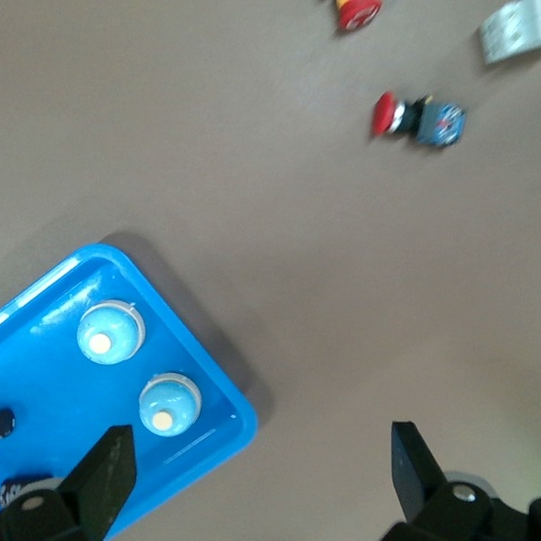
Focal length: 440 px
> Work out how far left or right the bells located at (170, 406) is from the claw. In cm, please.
left 10.9
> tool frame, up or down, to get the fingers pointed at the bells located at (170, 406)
down
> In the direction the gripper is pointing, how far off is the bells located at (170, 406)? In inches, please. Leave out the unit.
10.4
